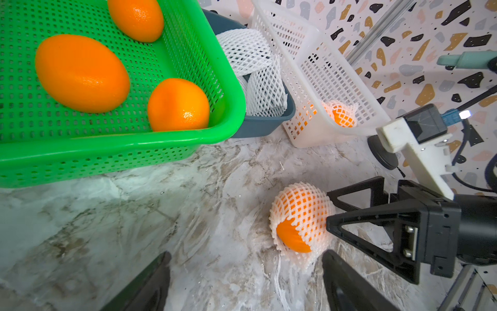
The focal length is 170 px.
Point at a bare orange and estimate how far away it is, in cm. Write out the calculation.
Position in the image: (178, 110)
Endpoints: (148, 105), (208, 102)
Span in the image = sqrt((208 - 148)**2 + (105 - 102)**2) = 60 px
Real span ~ 6.8 cm
Depth = focal length * real span / span in the image = 170 * 6.8 / 60 = 19.3 cm
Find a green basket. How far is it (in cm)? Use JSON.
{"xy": [38, 159], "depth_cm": 9.5}
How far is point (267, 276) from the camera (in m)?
0.214
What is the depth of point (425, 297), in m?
0.329
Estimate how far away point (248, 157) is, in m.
0.288
